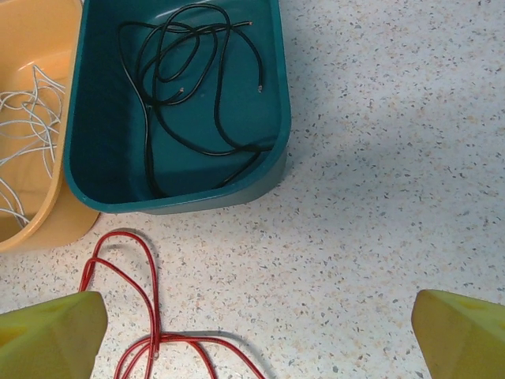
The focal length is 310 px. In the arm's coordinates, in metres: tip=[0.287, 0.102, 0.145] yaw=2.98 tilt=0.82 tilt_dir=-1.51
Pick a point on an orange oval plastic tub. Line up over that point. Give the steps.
Orange oval plastic tub: pixel (39, 29)
Going straight down, the gripper lands at: (302, 303)
Offset right in the image ≈ -0.250 m
Offset up in the image ≈ 0.266 m
Image right, in the arm's axes = (cos(yaw), sin(yaw)) = (cos(2.98), sin(2.98)) = (-0.987, 0.161)
Image up, in the arm's axes = (-sin(yaw), cos(yaw)) = (-0.161, -0.987)
Move = offset right * image right + offset up * image up = -0.250 * (-0.987, 0.161) + 0.266 * (-0.161, -0.987) = (0.204, -0.303) m
Target = tip + move = (0.287, 0.102) + (0.204, -0.303) = (0.491, -0.201) m
Length of the move = sqrt(0.204^2 + (-0.303)^2) = 0.365 m
Lined up already (within 0.02 m)? 0.365 >= 0.02, so no
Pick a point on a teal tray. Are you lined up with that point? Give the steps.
Teal tray: pixel (104, 144)
Going straight down, the gripper lands at: (302, 303)
Offset right in the image ≈ -0.151 m
Offset up in the image ≈ 0.124 m
Image right, in the arm's axes = (cos(yaw), sin(yaw)) = (cos(2.98), sin(2.98)) = (-0.987, 0.161)
Image up, in the arm's axes = (-sin(yaw), cos(yaw)) = (-0.161, -0.987)
Move = offset right * image right + offset up * image up = -0.151 * (-0.987, 0.161) + 0.124 * (-0.161, -0.987) = (0.129, -0.147) m
Target = tip + move = (0.287, 0.102) + (0.129, -0.147) = (0.416, -0.045) m
Length of the move = sqrt(0.129^2 + (-0.147)^2) = 0.196 m
Lined up (within 0.02 m)? 0.196 >= 0.02, so no
